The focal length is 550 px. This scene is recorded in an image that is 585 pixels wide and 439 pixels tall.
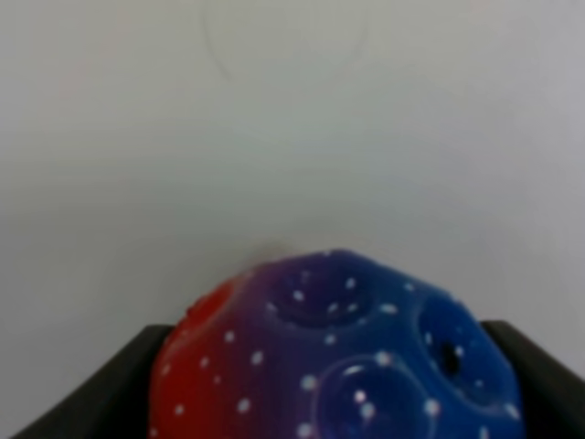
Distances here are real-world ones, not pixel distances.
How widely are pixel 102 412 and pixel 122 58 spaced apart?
8.4cm

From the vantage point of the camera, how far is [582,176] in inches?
5.02

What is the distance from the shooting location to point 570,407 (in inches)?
3.34

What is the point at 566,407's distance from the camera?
0.279ft

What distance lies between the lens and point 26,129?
0.136 meters

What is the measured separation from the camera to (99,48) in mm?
135

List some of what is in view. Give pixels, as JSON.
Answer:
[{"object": "ball", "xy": [338, 358]}]

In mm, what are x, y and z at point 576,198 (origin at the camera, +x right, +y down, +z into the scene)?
(65, -4, 128)

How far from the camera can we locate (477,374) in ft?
0.298

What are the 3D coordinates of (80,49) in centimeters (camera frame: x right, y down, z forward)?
(-5.1, -4.0, 13.5)

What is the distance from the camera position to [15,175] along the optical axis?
137mm

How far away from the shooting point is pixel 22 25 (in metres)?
0.136
